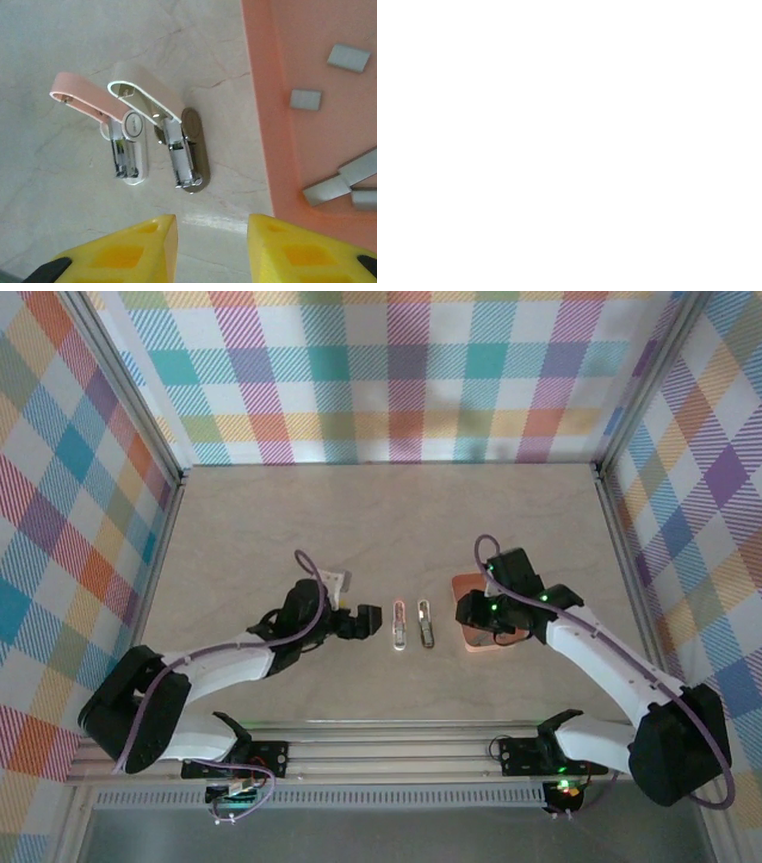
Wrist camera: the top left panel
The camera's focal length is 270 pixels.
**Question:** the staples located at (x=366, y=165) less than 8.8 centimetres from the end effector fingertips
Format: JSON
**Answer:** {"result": false}

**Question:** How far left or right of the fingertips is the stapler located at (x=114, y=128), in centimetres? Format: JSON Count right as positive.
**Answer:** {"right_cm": -8.0}

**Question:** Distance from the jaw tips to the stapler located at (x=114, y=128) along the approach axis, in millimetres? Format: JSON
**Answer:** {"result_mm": 135}

